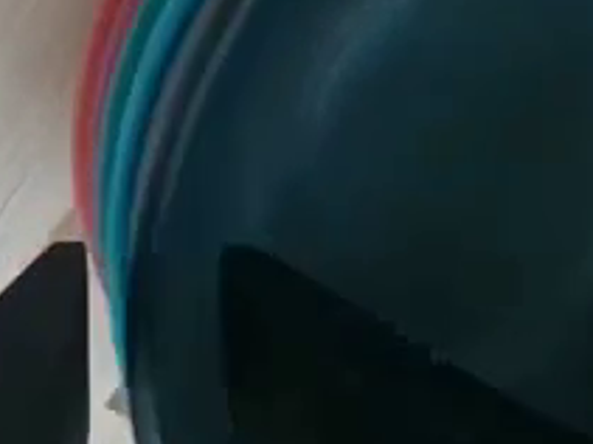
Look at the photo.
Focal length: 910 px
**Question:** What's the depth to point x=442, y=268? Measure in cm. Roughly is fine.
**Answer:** About 17 centimeters.

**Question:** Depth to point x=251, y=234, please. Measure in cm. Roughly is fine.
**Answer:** About 16 centimeters.

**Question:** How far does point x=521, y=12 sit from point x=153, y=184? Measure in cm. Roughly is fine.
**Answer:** About 9 centimeters.

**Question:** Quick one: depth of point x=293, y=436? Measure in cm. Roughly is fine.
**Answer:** About 9 centimeters.

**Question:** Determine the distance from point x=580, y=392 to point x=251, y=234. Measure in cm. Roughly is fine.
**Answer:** About 6 centimeters.

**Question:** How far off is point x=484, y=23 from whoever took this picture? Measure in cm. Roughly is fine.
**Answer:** About 16 centimeters.

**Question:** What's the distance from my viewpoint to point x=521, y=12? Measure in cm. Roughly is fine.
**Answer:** About 16 centimeters.

